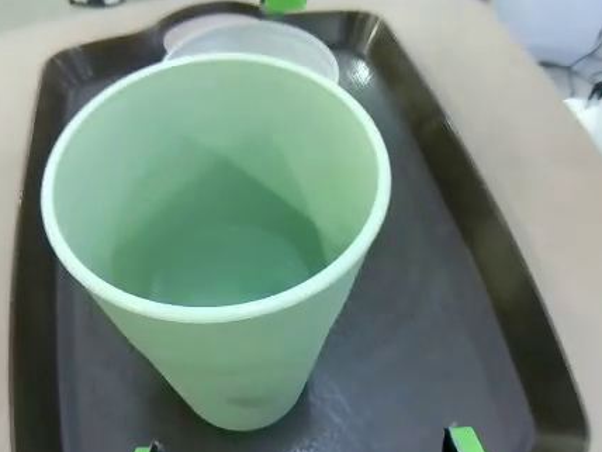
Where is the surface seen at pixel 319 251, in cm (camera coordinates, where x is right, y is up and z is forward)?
(0.7, -1.0, 19.4)

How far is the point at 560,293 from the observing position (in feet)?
0.991

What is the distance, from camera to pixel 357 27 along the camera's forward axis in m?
0.424

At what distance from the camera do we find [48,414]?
0.226 meters

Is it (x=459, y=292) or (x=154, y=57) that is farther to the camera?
(x=154, y=57)

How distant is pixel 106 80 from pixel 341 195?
0.308 metres

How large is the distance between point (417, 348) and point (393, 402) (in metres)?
0.034

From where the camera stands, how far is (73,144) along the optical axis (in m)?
0.128

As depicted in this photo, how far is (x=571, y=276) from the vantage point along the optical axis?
1.019 feet

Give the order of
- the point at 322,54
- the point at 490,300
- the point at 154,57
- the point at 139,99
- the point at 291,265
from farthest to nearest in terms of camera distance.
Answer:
the point at 154,57
the point at 322,54
the point at 490,300
the point at 291,265
the point at 139,99

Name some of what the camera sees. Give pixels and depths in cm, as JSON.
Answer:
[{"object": "tumbler", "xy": [217, 233], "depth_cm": 21.0}]

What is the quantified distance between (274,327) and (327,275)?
0.017 metres

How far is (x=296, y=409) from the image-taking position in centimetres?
24.4

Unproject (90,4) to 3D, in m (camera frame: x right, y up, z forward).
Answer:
(-0.971, 1.063, 2.113)

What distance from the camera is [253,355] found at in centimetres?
12.4

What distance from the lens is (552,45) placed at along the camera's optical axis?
1.931m

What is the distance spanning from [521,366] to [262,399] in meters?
0.163
